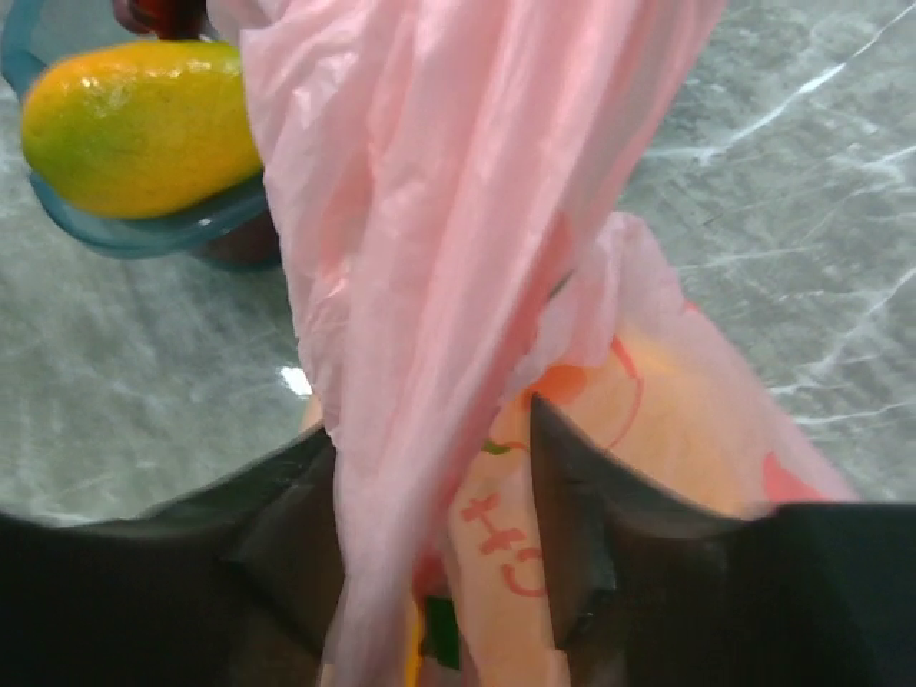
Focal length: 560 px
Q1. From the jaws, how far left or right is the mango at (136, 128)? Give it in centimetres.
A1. Left: 11.9 cm

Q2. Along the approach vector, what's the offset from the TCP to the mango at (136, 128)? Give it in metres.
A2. 0.110 m

